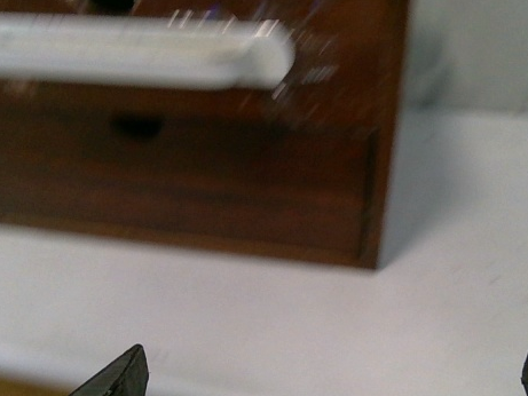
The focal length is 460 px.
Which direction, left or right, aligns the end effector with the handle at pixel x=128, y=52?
left
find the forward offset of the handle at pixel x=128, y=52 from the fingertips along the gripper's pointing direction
roughly 190 mm
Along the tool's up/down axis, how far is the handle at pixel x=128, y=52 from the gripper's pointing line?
42 mm up
